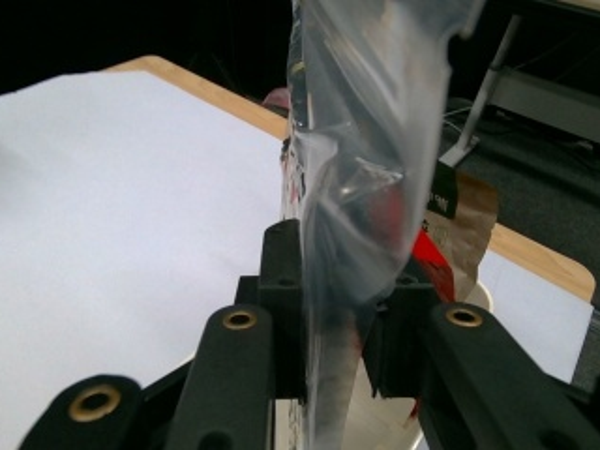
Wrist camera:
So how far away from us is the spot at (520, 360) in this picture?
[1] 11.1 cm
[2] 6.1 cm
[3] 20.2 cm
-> [2]
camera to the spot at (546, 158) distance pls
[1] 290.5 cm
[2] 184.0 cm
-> [2]
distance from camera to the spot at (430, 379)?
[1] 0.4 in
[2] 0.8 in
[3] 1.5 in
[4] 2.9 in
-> [4]
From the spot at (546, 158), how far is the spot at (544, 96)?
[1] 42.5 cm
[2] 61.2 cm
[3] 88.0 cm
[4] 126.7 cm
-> [1]
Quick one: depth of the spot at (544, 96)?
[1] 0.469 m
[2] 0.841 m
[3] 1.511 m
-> [3]
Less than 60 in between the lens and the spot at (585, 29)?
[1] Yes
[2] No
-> [1]
